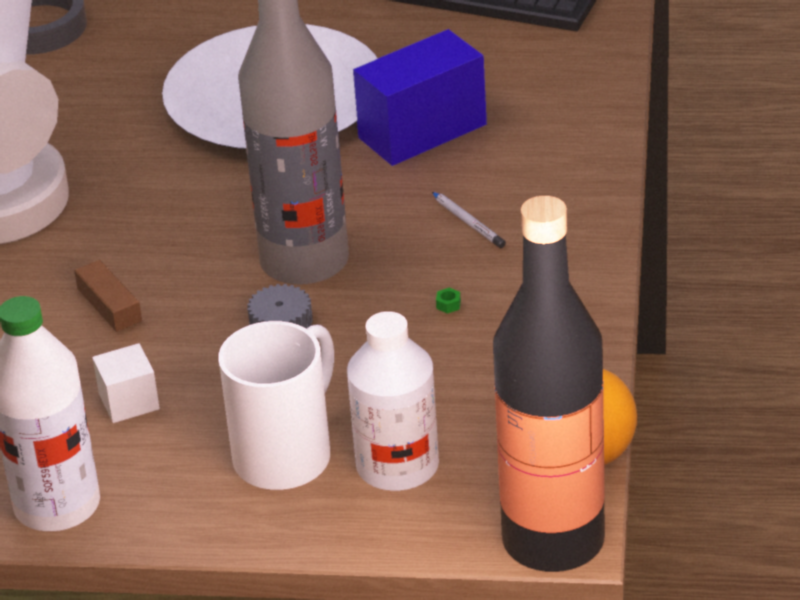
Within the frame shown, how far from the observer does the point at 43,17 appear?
250.9cm

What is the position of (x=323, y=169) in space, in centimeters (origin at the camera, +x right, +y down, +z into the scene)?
(-6.2, -10.6, 209.9)

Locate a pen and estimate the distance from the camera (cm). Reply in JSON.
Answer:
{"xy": [470, 220], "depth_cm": 220.5}

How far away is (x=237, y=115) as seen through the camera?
235.3 centimetres

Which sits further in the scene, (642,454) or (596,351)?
(642,454)

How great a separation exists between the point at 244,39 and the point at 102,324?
0.409 metres

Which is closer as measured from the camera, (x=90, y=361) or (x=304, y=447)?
(x=304, y=447)

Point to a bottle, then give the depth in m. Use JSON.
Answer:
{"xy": [393, 407], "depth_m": 1.907}

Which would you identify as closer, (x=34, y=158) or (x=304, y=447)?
(x=304, y=447)

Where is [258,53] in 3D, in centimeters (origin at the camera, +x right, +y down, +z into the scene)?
(-11.1, -19.4, 204.3)

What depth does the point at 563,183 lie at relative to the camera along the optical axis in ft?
7.382

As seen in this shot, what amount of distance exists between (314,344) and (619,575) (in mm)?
285

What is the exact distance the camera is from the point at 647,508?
2867 millimetres

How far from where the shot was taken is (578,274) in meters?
2.150

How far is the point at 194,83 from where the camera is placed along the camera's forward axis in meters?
2.385

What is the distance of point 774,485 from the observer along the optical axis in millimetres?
2884

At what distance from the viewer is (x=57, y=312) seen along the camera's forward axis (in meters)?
2.151

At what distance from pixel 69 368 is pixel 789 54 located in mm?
1875

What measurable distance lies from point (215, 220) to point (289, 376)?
288mm
